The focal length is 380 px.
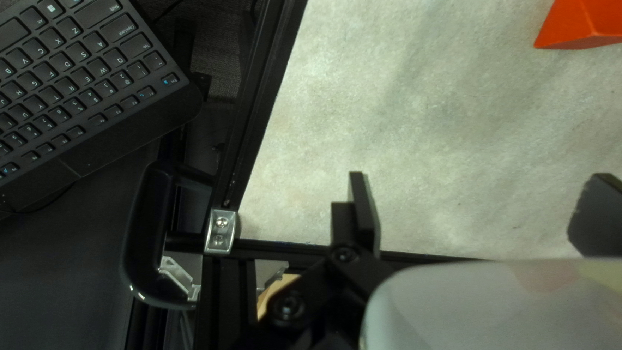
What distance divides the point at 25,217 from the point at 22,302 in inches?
6.03

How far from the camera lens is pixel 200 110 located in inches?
16.38

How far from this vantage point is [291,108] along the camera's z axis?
0.782 feet

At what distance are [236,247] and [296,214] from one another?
0.054m

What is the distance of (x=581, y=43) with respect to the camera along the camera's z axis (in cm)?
22.0

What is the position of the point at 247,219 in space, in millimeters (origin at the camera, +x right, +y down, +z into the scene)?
(-49, 35, 296)

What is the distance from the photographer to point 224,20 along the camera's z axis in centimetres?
103.9

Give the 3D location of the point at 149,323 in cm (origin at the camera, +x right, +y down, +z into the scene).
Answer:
(-24.9, 23.0, 58.5)

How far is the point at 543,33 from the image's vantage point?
23.2cm

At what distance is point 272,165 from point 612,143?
287 mm

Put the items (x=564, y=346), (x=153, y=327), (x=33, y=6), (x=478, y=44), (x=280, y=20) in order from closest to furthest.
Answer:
(x=564, y=346) < (x=280, y=20) < (x=478, y=44) < (x=33, y=6) < (x=153, y=327)

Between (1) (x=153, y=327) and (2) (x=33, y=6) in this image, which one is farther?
(1) (x=153, y=327)

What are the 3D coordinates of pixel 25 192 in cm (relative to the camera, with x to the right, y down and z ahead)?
(-33.4, 2.0, 44.5)

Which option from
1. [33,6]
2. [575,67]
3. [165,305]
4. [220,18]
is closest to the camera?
[575,67]

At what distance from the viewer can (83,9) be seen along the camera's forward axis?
0.325m

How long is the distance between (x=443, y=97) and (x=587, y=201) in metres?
0.129

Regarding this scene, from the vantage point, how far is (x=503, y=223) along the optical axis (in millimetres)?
364

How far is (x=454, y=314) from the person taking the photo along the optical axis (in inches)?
2.77

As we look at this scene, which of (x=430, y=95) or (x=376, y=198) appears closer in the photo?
(x=430, y=95)

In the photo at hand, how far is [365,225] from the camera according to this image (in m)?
0.112

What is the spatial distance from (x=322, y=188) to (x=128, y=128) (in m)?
0.245
